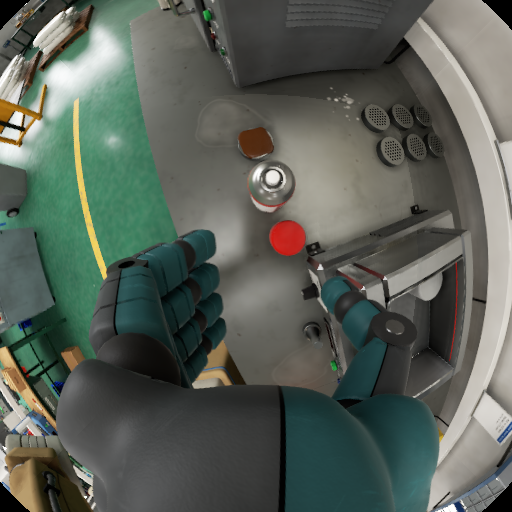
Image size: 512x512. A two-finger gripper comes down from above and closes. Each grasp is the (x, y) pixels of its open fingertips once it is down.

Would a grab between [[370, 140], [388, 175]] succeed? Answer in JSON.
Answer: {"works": false, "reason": "slips"}

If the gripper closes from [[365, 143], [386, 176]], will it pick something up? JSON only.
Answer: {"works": false, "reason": "misses"}

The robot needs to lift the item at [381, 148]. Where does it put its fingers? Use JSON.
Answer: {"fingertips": [[379, 136], [398, 169]]}

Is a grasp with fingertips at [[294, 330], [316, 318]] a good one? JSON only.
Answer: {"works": false, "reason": "misses"}

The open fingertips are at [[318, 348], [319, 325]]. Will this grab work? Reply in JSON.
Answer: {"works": true}

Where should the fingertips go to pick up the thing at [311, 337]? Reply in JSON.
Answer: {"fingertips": [[301, 343], [327, 328]]}

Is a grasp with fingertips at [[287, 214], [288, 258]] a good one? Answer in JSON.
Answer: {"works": false, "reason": "blocked"}

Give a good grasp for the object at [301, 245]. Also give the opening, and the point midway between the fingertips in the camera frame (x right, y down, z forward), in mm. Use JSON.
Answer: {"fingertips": [[263, 242], [308, 231]], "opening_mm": 89, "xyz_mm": [58, -38, 392]}

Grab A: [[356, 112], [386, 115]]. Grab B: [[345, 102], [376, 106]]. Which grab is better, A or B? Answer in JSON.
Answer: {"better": "A", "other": "slips"}

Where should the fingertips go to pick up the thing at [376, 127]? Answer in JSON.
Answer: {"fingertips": [[360, 106], [386, 133]]}

